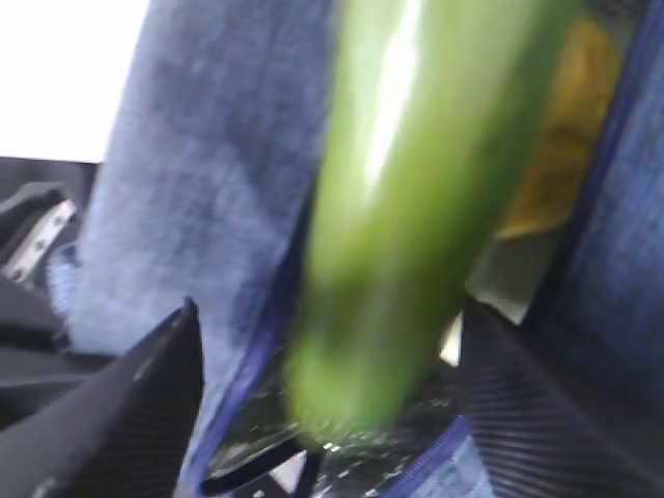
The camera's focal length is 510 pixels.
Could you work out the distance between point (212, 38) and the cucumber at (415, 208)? 2.1 inches
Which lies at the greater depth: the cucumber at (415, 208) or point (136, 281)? Point (136, 281)
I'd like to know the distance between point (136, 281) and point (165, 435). 1.6 inches
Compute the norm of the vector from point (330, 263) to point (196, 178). 1.4 inches
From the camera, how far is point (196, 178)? 4.5 inches
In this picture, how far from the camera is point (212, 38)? 4.1 inches
